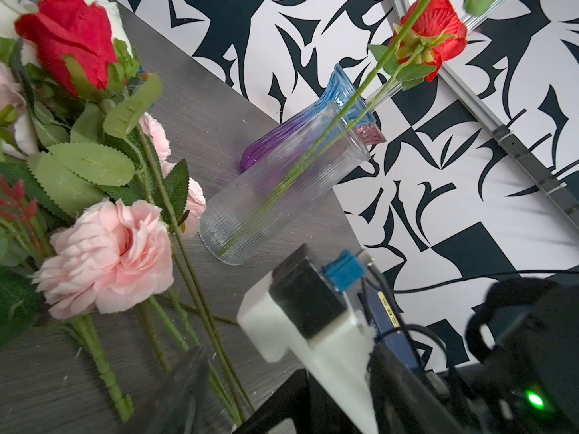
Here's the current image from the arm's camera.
Suppose the pink bloom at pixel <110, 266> is slid to the left in the camera's view while the gripper stays still. Relative to the gripper, is the pink bloom moving away from it or toward it? away from it
If this photo were flipped left-to-right, on which side would the red rose at pixel <70, 28> appear, left or right? right
